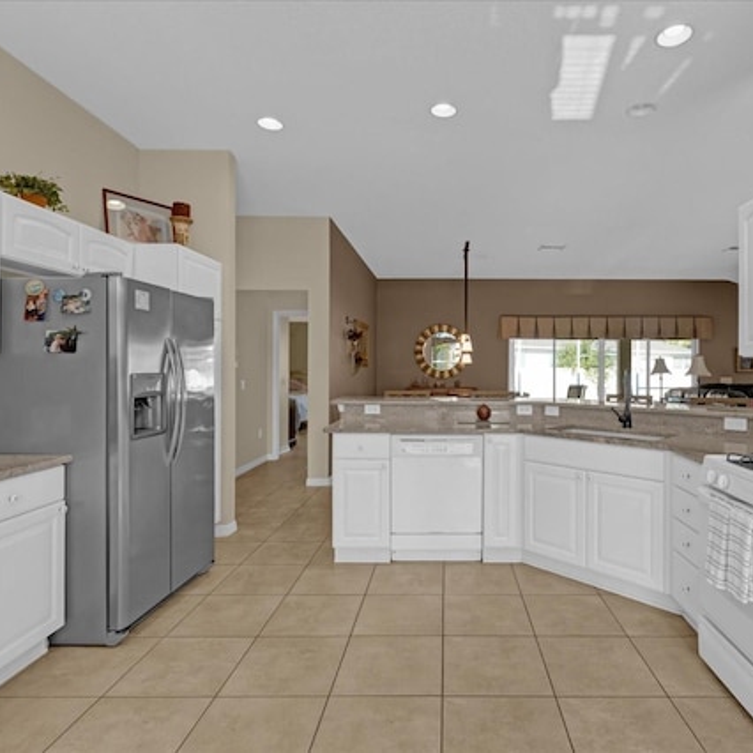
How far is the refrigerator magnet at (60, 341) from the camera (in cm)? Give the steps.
Edges: (43, 339), (78, 339)
Actual size ~ 15.8 cm
Apparent size = 78 - 43 = 35 px
Focal length ~ 530 px
Distance = focal length * actual size / apparent size = 530 * 15.8 / 35 = 239.3 cm
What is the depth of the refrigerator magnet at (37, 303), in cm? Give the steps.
Edges: (37, 279), (35, 322)
Actual size ~ 19.2 cm
Apparent size = sqrt((37 - 35)**2 + (322 - 279)**2) = 43 px
Distance = focal length * actual size / apparent size = 530 * 19.2 / 43 = 236.7 cm
